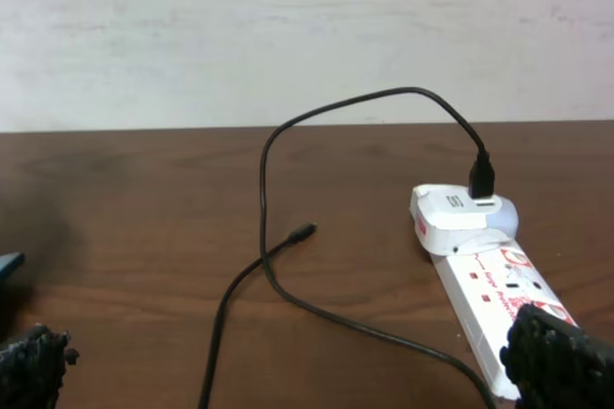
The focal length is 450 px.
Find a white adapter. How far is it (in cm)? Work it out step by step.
Pixel: (465, 227)
Opposite edges: (450, 300), (530, 262)
Apparent span = √((530 - 450)² + (300 - 262)²) = 89 px
Real span ≈ 6.5 cm
Depth = focal length × real span / apparent span = 450 × 6.5 / 89 = 32.9 cm
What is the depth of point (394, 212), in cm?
42.5
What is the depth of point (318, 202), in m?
0.445
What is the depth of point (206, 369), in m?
0.287
